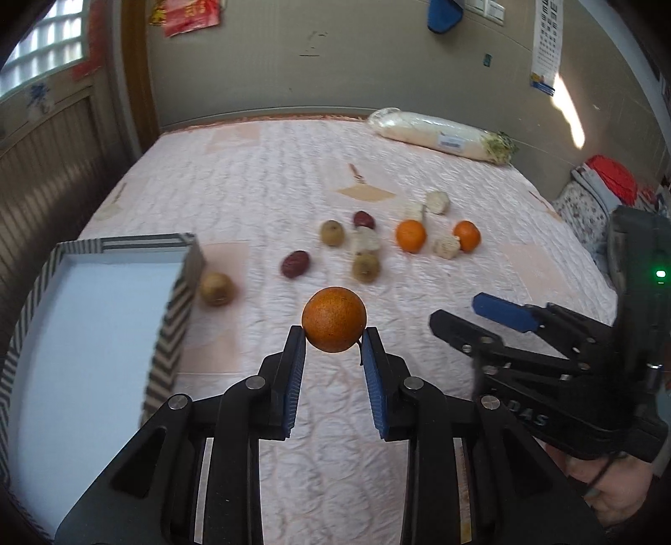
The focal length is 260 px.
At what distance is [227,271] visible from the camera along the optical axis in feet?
0.72

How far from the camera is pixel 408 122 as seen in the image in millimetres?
411

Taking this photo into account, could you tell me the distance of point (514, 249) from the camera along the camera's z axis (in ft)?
0.91

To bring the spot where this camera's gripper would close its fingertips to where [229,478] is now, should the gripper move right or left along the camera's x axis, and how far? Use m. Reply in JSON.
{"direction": "left", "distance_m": 0.024}

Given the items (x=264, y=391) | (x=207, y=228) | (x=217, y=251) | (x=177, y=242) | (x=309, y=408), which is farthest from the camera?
(x=207, y=228)

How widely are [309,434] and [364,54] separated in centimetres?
80.6

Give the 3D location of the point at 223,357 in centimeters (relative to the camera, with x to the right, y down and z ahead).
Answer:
(-7.9, 6.1, 16.9)

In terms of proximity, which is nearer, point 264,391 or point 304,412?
point 264,391

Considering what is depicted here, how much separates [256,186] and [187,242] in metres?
0.14

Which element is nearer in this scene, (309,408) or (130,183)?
(309,408)

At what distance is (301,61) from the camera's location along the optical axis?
0.52m

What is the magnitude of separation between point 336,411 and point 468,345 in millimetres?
93

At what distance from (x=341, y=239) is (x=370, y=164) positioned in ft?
0.65

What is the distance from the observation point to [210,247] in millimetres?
238

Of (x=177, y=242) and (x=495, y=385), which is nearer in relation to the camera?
(x=495, y=385)

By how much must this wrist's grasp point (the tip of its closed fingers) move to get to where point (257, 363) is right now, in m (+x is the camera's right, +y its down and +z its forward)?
(-0.053, 0.029, 0.040)

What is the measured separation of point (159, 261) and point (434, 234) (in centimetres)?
29.6

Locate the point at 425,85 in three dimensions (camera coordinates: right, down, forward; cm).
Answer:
(28.3, -57.1, 59.4)

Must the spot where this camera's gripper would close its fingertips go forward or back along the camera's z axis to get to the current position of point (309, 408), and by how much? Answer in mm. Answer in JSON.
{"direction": "forward", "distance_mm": 23}

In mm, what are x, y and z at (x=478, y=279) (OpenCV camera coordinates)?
(152, 6, 238)

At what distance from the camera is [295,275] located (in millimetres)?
218

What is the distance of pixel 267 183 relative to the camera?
0.32 m

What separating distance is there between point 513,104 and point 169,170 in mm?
1072

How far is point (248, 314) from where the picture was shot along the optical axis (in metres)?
0.20

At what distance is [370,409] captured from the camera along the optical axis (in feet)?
0.51

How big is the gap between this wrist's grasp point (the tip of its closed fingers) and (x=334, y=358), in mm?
54

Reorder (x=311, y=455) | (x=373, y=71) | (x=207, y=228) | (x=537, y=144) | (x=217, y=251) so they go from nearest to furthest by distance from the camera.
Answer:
(x=311, y=455) → (x=217, y=251) → (x=207, y=228) → (x=373, y=71) → (x=537, y=144)
